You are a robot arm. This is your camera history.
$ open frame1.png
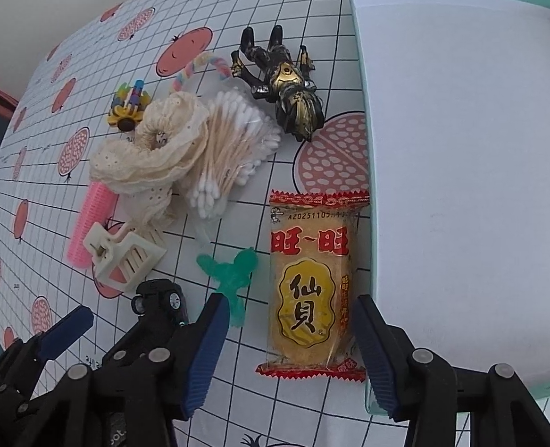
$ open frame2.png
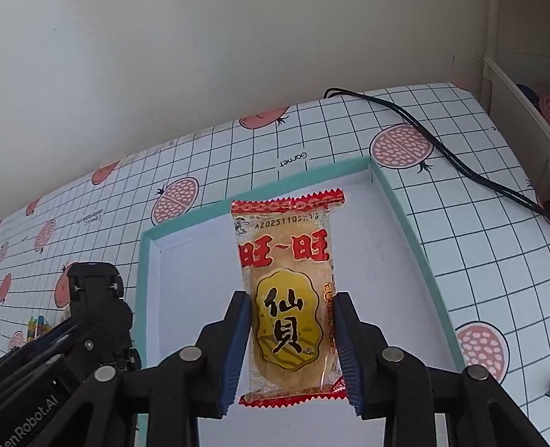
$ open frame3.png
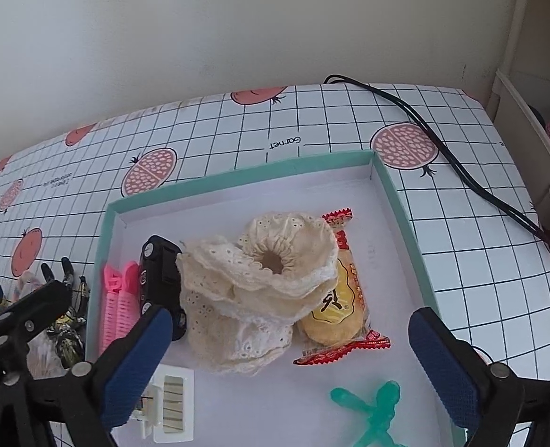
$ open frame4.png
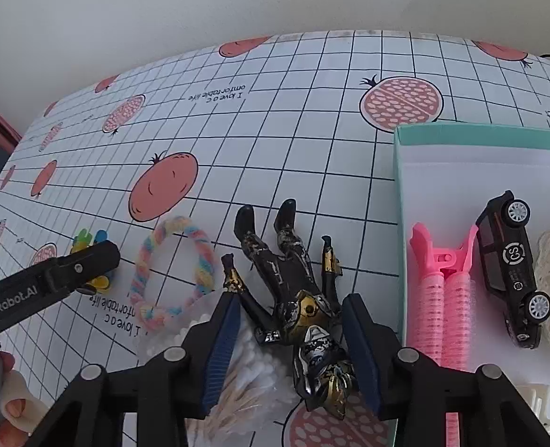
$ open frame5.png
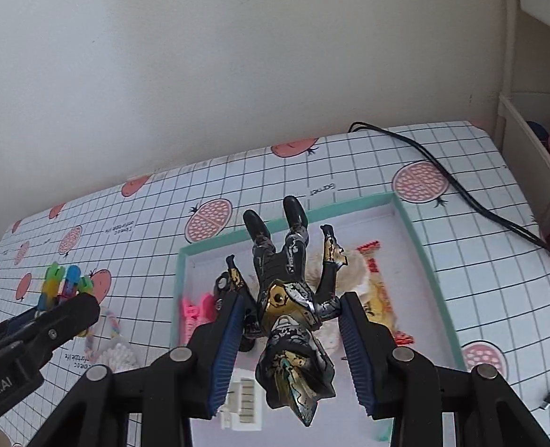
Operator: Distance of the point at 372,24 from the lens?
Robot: 28.2 cm
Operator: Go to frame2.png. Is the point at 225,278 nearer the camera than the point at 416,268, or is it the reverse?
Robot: The point at 416,268
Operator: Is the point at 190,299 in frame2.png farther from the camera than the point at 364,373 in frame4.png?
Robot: Yes
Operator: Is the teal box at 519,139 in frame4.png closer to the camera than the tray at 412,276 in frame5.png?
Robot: Yes
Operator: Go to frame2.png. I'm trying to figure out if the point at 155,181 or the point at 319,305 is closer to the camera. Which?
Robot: The point at 319,305
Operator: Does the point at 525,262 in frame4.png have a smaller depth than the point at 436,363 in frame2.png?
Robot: Yes
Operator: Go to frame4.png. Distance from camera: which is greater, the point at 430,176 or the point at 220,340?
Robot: The point at 430,176
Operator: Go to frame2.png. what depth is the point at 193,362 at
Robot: 7.2 cm
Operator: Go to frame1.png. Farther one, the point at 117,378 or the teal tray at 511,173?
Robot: The teal tray at 511,173
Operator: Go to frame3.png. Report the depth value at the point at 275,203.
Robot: 25.4 cm
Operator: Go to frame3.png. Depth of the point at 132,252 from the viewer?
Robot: 23.0 cm
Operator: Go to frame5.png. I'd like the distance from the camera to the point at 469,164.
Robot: 26.6 cm
